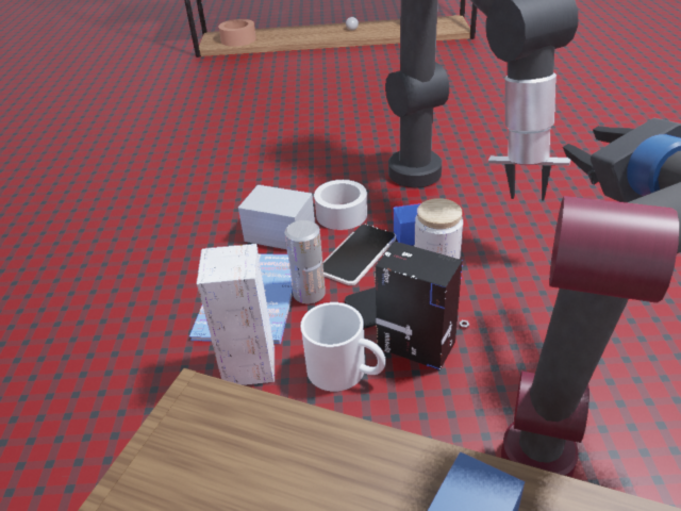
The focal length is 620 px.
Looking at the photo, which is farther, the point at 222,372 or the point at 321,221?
the point at 321,221

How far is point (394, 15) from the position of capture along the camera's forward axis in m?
2.130

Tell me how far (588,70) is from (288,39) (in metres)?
0.891

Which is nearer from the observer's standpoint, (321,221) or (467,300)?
(467,300)

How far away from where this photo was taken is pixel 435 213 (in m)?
1.011

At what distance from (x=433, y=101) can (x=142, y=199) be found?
2.039 feet

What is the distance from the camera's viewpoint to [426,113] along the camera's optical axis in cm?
118.7

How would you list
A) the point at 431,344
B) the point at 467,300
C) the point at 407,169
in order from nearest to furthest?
the point at 431,344, the point at 467,300, the point at 407,169

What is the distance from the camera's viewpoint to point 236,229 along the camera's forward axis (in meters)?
1.182

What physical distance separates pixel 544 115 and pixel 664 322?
360 mm

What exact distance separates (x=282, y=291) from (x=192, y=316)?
15.0cm

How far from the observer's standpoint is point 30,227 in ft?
4.020

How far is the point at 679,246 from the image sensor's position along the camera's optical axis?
0.453 metres

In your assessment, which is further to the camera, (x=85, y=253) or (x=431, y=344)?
(x=85, y=253)

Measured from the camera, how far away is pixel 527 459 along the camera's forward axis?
0.725 m

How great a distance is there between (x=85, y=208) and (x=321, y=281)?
1.909 feet

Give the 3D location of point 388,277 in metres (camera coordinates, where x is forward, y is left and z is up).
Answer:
(0.824, -0.064, -0.029)

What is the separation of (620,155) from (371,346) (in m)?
0.378

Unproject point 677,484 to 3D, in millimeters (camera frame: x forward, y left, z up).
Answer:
(727, -394, -268)

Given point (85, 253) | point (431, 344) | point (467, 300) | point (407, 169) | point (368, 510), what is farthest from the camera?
point (407, 169)

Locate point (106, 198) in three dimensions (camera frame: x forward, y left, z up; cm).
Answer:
(129.4, 48.7, 11.9)

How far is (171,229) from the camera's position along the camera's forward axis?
1193 mm

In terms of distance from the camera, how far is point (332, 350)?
2.666 feet
